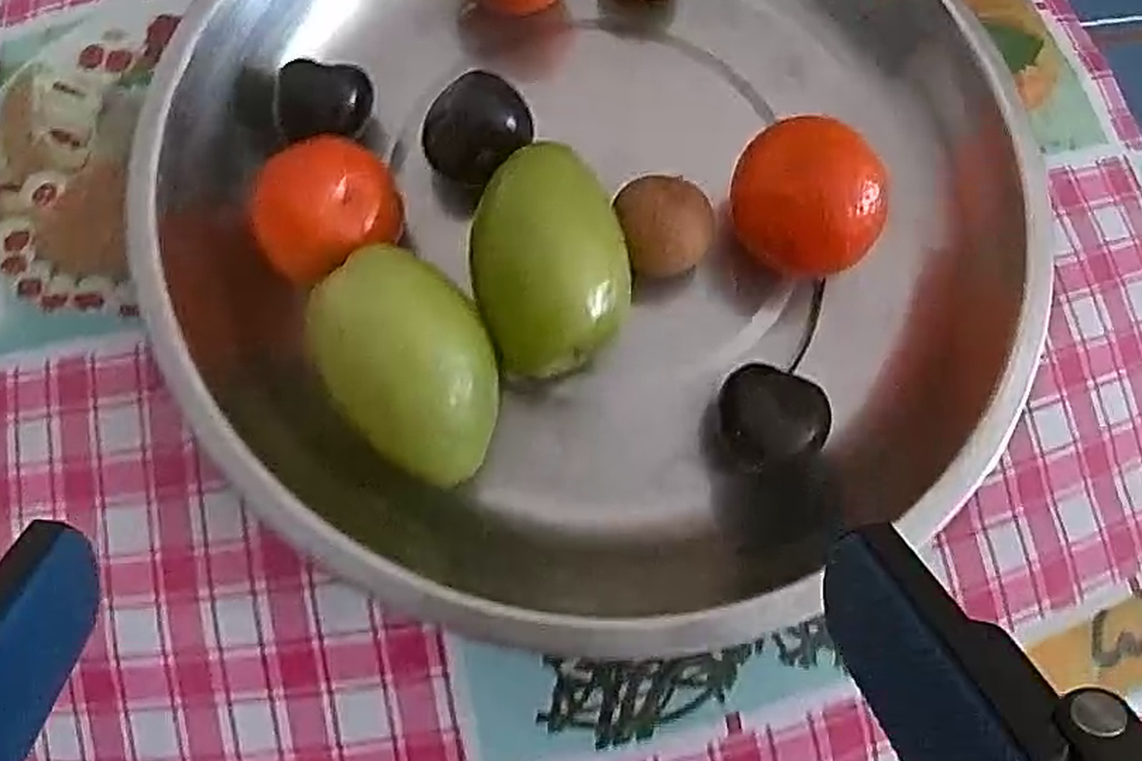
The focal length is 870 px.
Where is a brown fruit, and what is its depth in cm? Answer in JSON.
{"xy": [666, 219], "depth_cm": 20.2}
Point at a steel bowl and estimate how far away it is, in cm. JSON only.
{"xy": [603, 531], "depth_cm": 19.3}
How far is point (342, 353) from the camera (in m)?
0.18
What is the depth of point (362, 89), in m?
0.22
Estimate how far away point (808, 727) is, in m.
0.17
